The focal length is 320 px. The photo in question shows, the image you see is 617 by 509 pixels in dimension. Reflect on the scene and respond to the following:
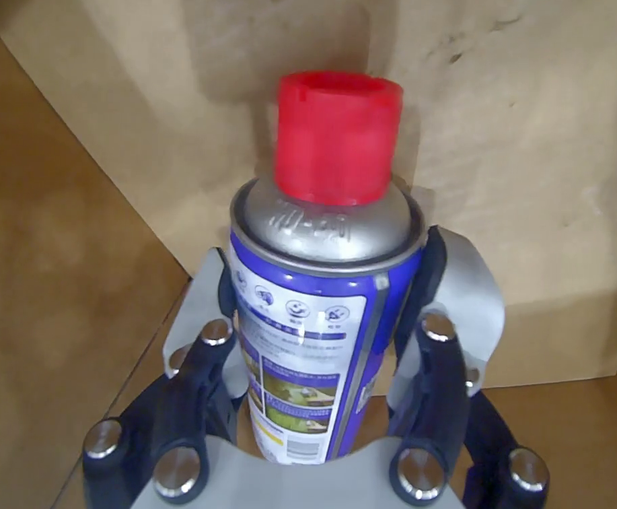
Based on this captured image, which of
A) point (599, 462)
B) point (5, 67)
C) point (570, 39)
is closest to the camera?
point (570, 39)

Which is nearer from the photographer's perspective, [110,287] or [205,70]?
[205,70]

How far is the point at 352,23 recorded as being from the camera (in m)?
0.097

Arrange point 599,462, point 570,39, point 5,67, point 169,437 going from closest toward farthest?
1. point 169,437
2. point 570,39
3. point 5,67
4. point 599,462

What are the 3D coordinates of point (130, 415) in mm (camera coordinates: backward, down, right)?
(-81, 41, -45)

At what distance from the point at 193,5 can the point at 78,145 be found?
0.268ft

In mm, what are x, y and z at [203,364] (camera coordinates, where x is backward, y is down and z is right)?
(-82, 28, -27)

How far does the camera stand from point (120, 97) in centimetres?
12.4

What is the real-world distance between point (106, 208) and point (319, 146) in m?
0.117

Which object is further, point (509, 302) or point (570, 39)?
point (509, 302)

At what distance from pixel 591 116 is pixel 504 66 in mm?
37

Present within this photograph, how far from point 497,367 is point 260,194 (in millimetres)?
185

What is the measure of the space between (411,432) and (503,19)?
116 mm

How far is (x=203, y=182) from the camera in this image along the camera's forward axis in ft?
0.468

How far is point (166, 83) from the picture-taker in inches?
4.62

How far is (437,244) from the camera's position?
0.099 meters

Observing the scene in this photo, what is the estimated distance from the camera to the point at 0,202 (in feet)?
0.352

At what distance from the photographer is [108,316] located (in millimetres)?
135

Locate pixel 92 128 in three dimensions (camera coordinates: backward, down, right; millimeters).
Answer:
(-134, -54, -92)

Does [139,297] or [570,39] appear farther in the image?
[139,297]

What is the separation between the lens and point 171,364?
0.085 metres

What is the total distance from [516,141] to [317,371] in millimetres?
107

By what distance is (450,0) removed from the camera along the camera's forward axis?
0.088m
